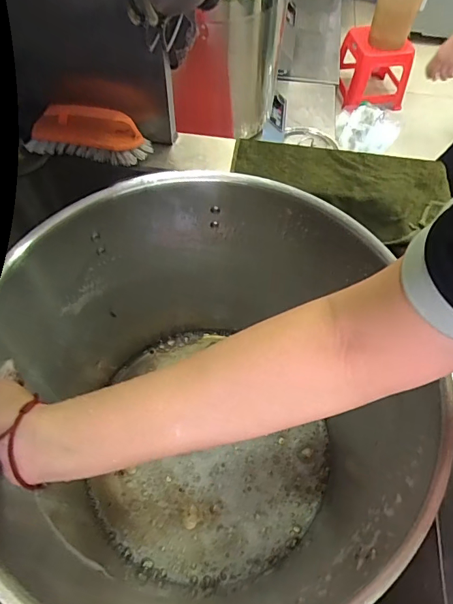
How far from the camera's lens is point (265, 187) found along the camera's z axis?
44.5cm

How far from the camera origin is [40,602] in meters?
0.27

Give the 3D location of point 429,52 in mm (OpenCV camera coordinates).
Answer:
(1012, -1247, 2052)

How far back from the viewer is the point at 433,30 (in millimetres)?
2242

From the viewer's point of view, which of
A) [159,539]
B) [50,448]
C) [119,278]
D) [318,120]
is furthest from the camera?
[318,120]

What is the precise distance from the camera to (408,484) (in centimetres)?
33.5

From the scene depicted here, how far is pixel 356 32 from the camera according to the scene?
1725 millimetres

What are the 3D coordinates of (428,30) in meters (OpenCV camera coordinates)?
(1.093, -1.471, 2.223)

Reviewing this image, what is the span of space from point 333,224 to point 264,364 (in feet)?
0.75

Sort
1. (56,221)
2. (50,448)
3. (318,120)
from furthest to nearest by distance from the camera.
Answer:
(318,120) > (56,221) > (50,448)

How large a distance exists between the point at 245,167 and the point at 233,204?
14.0 centimetres

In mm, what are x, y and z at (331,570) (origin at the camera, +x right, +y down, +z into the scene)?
(91, 232, 355)

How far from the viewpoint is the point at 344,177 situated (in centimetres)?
57.2

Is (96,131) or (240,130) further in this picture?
(240,130)

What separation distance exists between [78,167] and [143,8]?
0.28 metres

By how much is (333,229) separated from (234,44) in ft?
2.52

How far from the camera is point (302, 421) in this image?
10.93 inches

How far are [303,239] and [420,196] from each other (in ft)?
0.67

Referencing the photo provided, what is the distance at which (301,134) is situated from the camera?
1496 mm

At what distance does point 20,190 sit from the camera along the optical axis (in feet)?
1.93

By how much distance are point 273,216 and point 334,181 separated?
0.15m

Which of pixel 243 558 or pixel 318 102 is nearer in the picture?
pixel 243 558

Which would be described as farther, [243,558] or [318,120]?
[318,120]
